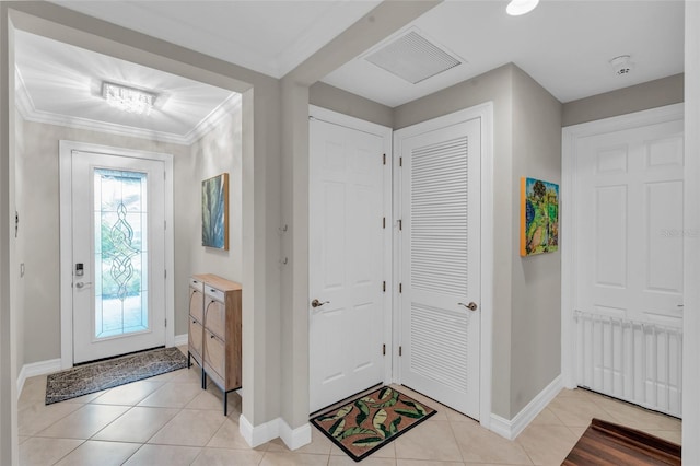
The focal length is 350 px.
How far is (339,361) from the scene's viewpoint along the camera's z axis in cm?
275

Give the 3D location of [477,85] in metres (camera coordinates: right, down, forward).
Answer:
(0.90, -1.04, 2.44)

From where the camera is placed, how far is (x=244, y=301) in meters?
2.35

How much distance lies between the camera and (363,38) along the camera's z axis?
173 centimetres

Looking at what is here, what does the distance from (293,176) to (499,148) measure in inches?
54.5

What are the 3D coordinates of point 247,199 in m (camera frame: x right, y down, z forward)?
(-0.67, -0.22, 2.26)

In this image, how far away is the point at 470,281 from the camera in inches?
99.0

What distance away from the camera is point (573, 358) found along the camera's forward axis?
2979mm

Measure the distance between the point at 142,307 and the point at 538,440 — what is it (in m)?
3.97

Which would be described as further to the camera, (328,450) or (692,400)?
(328,450)

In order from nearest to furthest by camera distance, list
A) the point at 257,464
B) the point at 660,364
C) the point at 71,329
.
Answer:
the point at 257,464
the point at 660,364
the point at 71,329

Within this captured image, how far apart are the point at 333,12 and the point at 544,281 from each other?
7.82ft

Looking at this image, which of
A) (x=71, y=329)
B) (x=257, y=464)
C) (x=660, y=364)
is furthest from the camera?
(x=71, y=329)

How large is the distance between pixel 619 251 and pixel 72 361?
5106 millimetres

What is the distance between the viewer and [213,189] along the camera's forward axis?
3469mm

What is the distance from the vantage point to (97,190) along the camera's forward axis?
143 inches

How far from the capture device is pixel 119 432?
94.2 inches

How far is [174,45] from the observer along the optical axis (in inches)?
73.5

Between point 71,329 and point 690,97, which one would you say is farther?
point 71,329

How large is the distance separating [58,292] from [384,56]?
12.3 feet

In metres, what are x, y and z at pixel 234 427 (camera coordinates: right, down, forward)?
(-0.82, 1.38, 2.46)

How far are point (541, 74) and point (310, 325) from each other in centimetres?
244

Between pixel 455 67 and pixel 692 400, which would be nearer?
pixel 692 400
